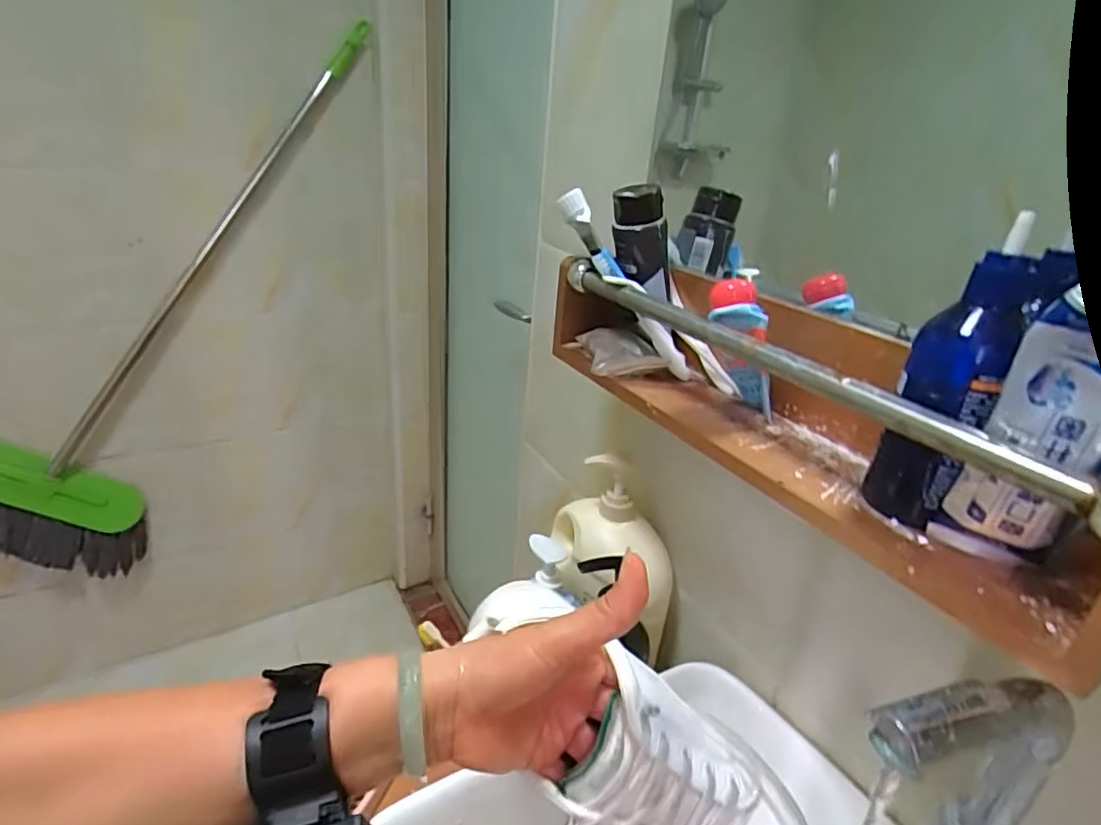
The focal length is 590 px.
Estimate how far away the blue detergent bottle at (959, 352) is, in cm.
32.2
